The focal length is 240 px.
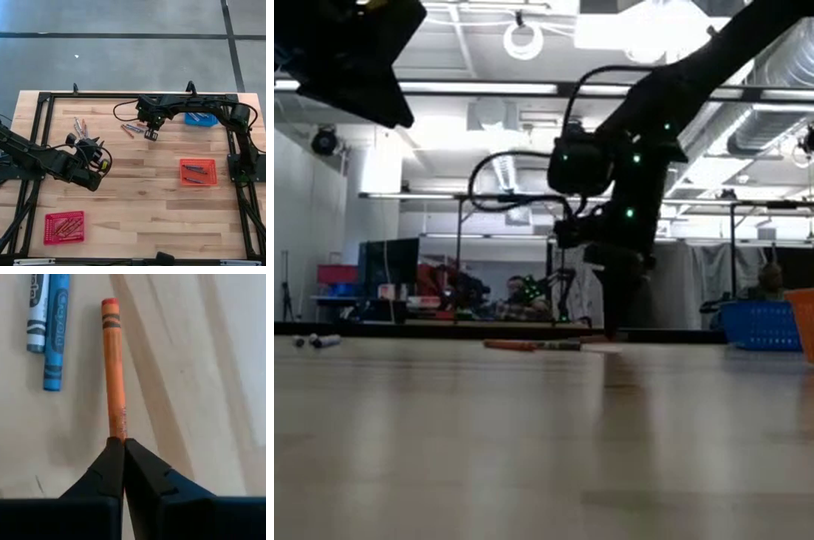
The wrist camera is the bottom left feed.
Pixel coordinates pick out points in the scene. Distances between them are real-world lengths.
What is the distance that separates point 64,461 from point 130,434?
3.7cm

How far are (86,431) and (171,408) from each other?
47mm

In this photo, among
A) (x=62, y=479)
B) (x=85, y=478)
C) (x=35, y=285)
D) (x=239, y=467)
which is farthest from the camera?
(x=239, y=467)

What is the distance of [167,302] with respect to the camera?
12.3 centimetres

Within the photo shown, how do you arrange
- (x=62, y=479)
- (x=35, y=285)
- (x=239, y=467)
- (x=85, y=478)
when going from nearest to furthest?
(x=85, y=478) → (x=35, y=285) → (x=62, y=479) → (x=239, y=467)

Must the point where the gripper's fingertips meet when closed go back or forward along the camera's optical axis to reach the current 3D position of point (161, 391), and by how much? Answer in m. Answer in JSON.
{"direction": "forward", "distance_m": 0.019}

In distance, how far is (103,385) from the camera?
121 millimetres

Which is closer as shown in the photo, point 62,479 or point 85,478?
point 85,478

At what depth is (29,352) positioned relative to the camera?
11.0cm

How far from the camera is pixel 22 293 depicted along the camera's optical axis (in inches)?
4.19

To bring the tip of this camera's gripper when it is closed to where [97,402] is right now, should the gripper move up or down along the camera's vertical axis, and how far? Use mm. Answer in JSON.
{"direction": "up", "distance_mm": 21}

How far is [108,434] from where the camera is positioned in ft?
0.41

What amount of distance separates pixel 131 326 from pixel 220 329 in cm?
4.8

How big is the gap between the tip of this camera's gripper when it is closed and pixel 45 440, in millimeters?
42

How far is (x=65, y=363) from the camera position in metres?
0.12

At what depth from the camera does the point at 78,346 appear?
0.12 metres

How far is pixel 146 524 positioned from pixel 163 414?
67 millimetres

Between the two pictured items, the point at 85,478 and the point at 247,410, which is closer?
the point at 85,478

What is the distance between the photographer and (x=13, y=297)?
0.346ft

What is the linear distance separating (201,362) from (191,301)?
3.2 cm

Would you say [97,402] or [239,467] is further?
[239,467]

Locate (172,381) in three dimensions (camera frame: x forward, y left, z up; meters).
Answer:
(0.129, -0.020, 0.013)

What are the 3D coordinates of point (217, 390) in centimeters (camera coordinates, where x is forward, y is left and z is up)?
(13.6, -4.5, 0.9)

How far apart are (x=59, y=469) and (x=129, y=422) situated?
4.4 centimetres

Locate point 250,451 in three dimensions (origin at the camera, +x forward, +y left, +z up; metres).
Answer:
(0.146, -0.066, -0.025)

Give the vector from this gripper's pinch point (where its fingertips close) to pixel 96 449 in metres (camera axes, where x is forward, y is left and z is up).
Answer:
(0.015, 0.016, -0.004)

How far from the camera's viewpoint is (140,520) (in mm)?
77
